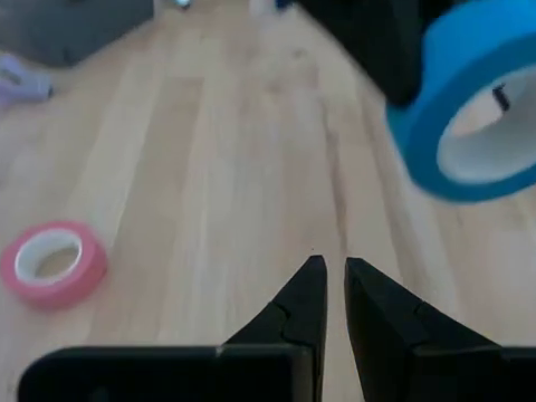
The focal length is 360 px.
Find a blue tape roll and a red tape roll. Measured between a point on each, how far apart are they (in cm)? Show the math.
Blue tape roll: pixel (500, 40), depth: about 8.7 cm
Red tape roll: pixel (51, 292), depth: about 23.8 cm
Offset in the image plane: about 23.5 cm
Depth offset = 23.8 - 8.7 = 15.1 cm
Total distance = sqrt(offset in the image plane^2 + depth offset^2) = sqrt(23.5^2 + 15.1^2) = 27.9 cm
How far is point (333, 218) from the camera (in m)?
0.325
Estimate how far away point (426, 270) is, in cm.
30.3
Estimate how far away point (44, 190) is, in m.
0.313
